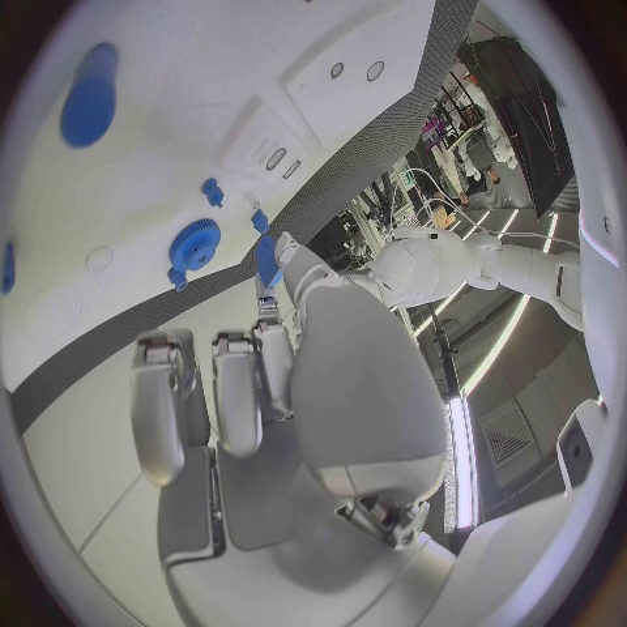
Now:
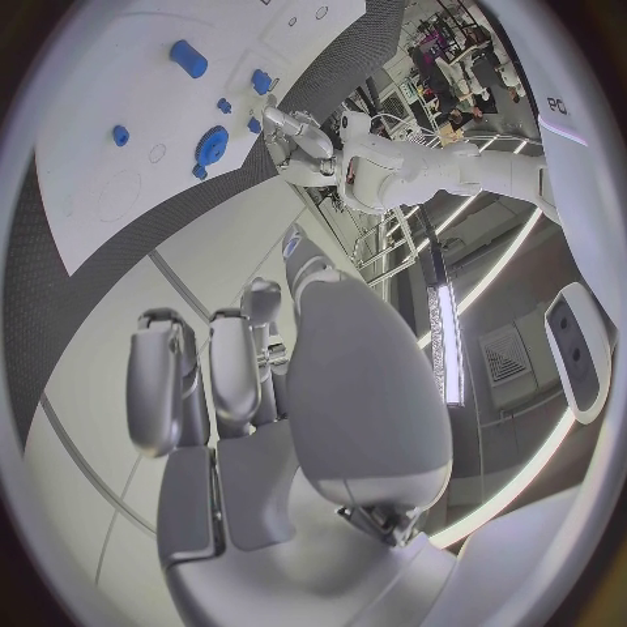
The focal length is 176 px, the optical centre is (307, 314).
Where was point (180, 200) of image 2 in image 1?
[154, 304]
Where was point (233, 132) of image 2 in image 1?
[227, 229]
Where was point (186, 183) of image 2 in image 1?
[159, 288]
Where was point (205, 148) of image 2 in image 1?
[184, 249]
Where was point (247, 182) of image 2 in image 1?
[246, 275]
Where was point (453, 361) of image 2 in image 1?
[468, 481]
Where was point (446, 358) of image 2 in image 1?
[459, 479]
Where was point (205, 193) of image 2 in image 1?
[191, 293]
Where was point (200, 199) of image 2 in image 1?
[184, 298]
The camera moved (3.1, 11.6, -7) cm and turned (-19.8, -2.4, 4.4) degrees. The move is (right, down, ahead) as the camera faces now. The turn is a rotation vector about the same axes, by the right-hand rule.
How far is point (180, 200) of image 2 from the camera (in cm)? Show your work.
In image 1: (154, 304)
Lens distortion: too large to triangulate
Depth: about 26.8 cm
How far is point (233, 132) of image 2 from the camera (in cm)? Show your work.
In image 1: (227, 229)
Lens distortion: too large to triangulate
Depth: about 23.8 cm
